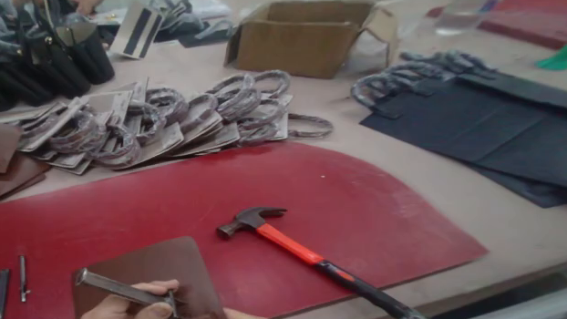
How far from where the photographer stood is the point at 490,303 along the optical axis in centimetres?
55.9

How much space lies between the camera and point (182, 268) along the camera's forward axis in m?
0.30

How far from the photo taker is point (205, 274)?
29.6 cm

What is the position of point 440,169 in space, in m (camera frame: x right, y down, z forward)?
(0.240, 0.035, 0.640)

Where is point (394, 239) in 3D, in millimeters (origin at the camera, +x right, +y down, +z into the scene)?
(148, 152, 475)

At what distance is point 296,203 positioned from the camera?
49.2cm

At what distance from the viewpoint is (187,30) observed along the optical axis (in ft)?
3.87

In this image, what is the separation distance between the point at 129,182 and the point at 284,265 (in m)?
0.32

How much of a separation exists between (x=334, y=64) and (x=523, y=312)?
73.0 cm

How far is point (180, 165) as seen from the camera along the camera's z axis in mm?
545

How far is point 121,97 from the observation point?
0.60 metres

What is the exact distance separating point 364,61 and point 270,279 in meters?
0.88

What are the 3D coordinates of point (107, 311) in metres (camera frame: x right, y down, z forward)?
(-0.138, 0.169, 0.187)

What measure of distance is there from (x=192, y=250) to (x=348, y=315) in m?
0.22

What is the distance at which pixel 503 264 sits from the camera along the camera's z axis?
1.602ft

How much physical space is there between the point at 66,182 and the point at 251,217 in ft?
1.20

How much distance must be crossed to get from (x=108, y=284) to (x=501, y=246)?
0.52 meters

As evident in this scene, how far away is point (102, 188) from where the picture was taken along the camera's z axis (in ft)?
1.47
